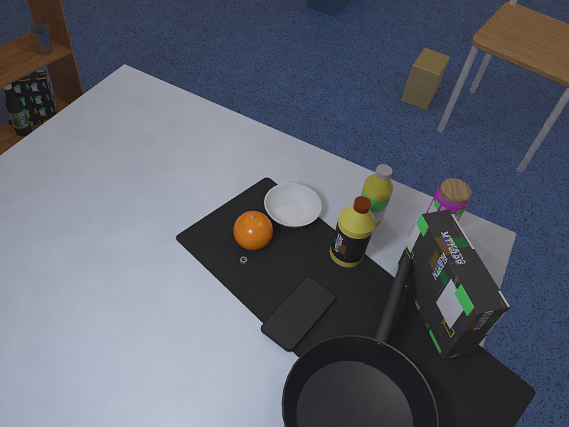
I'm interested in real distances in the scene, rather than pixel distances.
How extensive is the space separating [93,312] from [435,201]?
0.671 metres

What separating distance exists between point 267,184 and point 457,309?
481mm

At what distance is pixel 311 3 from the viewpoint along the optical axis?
9.543ft

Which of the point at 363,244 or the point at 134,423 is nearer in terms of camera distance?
the point at 134,423

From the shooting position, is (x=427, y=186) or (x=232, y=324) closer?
(x=232, y=324)

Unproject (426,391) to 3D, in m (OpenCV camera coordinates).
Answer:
(0.223, 0.280, 0.821)

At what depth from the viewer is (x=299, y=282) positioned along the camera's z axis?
3.201 feet

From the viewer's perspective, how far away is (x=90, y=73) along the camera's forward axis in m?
2.372

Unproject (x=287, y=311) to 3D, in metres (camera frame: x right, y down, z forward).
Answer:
(0.006, 0.173, 0.924)

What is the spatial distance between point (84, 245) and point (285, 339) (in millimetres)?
419

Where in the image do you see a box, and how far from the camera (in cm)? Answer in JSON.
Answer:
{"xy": [451, 285], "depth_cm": 83.8}

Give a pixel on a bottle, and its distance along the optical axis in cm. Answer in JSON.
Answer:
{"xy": [378, 191], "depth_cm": 99.9}

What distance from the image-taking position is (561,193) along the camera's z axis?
7.119ft

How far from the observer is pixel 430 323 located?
3.027 feet

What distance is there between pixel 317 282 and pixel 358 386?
20.2 cm

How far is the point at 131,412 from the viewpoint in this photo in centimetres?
79.7

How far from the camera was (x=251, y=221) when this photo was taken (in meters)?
0.968

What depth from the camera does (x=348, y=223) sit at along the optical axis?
928 millimetres

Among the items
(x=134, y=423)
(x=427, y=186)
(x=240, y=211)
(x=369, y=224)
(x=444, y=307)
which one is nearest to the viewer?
(x=134, y=423)
